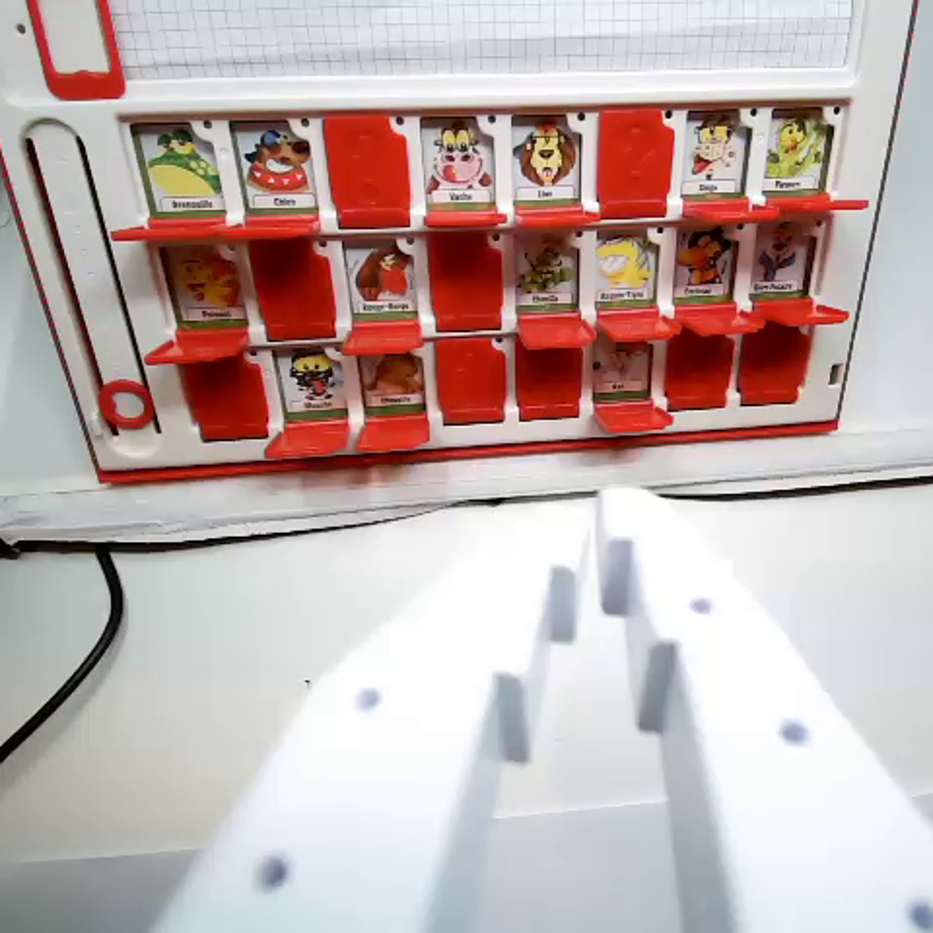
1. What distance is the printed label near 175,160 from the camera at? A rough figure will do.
9 inches
